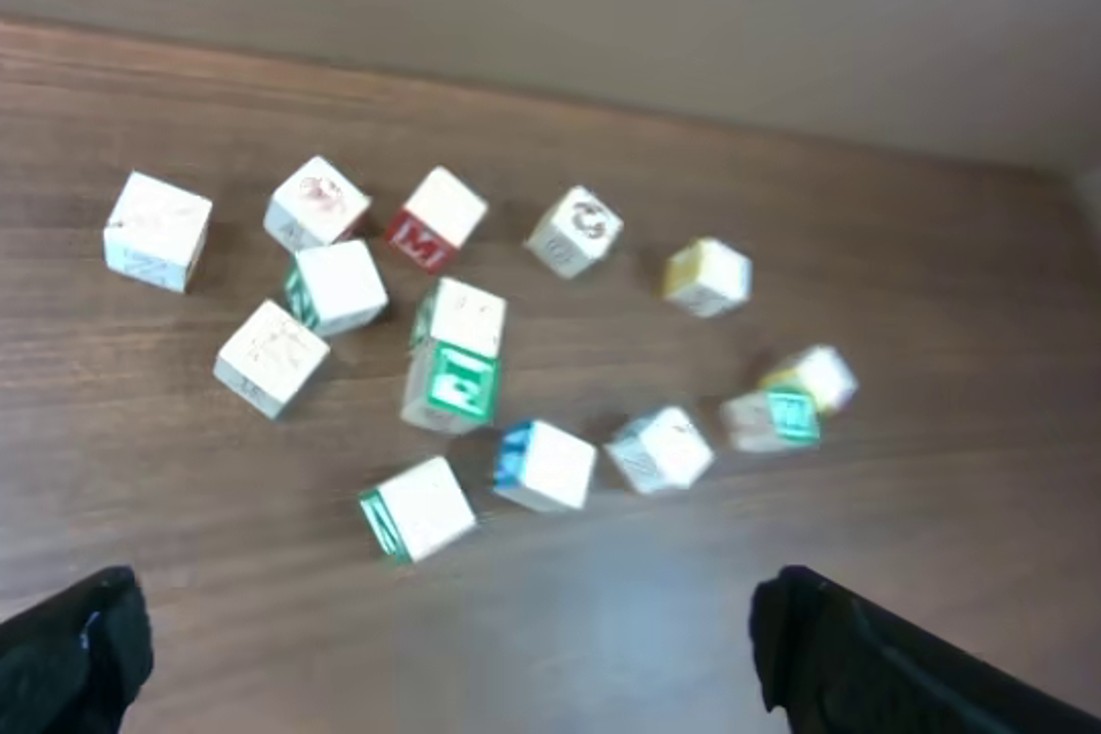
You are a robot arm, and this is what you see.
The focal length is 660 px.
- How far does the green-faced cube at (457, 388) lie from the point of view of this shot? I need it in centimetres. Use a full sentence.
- The green-faced cube at (457, 388) sits 28.0 centimetres from the camera.
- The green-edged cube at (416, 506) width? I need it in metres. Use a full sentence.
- Measured across, the green-edged cube at (416, 506) comes to 0.040 metres.
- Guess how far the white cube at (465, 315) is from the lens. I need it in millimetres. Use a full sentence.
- Relative to the camera, the white cube at (465, 315) sits at a depth of 293 millimetres.
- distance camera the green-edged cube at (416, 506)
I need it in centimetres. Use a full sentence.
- The green-edged cube at (416, 506) is at a depth of 25.9 centimetres.
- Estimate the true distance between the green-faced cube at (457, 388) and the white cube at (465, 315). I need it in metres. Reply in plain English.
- Straight-line distance, the green-faced cube at (457, 388) to the white cube at (465, 315): 0.034 metres.
